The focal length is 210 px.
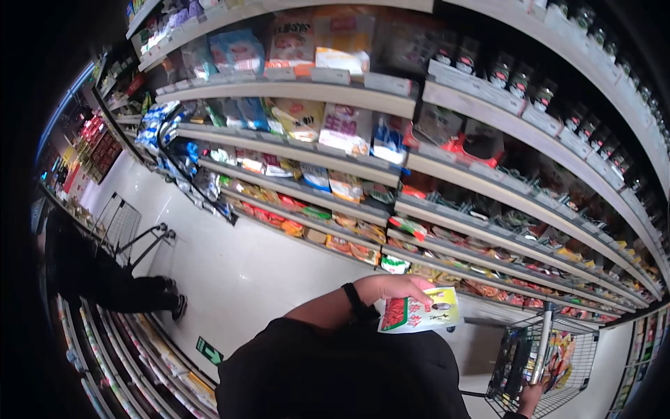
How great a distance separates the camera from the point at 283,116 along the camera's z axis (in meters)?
0.55

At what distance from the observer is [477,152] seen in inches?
20.78

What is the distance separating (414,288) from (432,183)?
1.310 ft

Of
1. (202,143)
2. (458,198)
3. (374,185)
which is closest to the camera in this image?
(458,198)

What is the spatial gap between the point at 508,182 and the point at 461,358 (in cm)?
152.3

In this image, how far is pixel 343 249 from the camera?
139.1 centimetres

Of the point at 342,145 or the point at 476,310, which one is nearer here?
the point at 342,145

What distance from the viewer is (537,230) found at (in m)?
0.62

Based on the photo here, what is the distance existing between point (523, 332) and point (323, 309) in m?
1.10

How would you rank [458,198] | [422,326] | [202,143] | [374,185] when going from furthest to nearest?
[202,143], [374,185], [458,198], [422,326]

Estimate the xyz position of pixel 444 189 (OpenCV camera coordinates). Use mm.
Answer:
(279, -89, 662)

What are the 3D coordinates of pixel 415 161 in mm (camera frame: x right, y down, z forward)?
(139, -137, 502)

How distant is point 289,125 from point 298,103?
0.08 metres

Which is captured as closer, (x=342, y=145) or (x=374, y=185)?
(x=342, y=145)

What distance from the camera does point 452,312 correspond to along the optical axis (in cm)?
33.9

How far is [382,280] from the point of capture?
41.7 cm

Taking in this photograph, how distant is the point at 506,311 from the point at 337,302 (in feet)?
5.52

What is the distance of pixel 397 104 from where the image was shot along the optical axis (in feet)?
1.19

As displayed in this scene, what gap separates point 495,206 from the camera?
626 millimetres

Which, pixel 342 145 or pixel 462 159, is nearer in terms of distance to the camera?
pixel 462 159

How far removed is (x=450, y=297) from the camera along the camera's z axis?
381 mm

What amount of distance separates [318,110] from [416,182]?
0.39 meters

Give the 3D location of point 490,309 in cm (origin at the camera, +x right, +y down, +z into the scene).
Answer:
(106.0, 74.9, 137.1)
